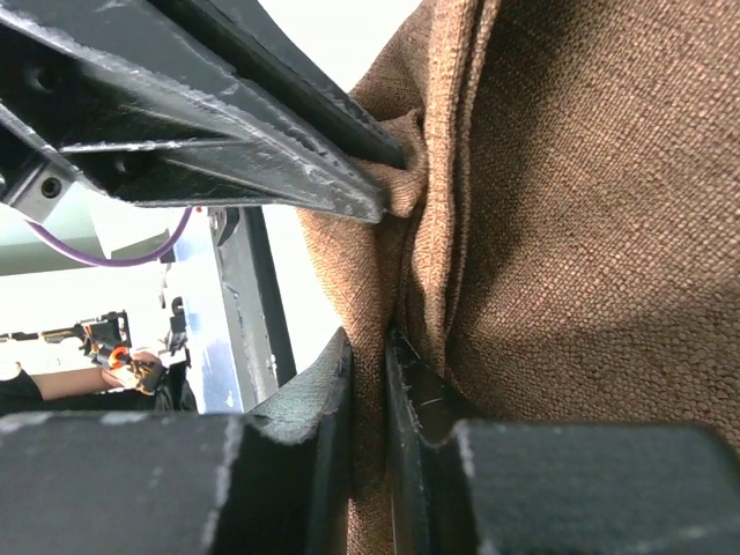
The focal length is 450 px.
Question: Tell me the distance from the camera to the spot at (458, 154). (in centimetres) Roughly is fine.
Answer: 11 cm

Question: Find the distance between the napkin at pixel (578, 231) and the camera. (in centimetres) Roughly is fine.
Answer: 10 cm

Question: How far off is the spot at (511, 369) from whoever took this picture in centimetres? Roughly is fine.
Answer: 12 cm

